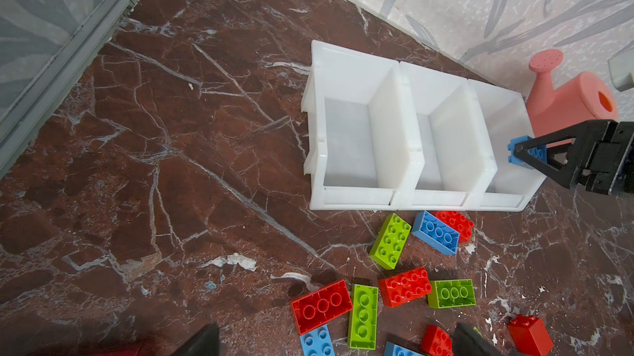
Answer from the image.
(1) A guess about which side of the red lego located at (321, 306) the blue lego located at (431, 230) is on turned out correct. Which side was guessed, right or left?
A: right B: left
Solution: A
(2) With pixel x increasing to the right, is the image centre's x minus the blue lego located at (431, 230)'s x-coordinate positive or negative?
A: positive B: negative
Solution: B
